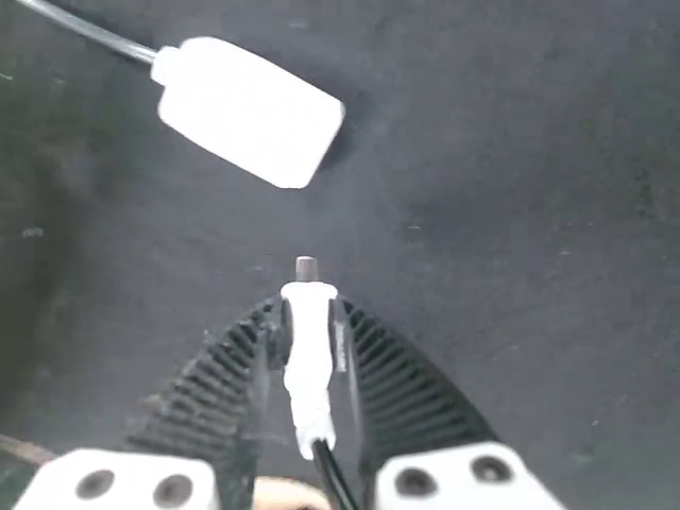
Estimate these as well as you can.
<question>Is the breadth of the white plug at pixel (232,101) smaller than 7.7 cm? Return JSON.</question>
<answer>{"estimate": true}</answer>
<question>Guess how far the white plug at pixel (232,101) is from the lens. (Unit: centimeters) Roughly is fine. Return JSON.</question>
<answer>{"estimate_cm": 15}</answer>
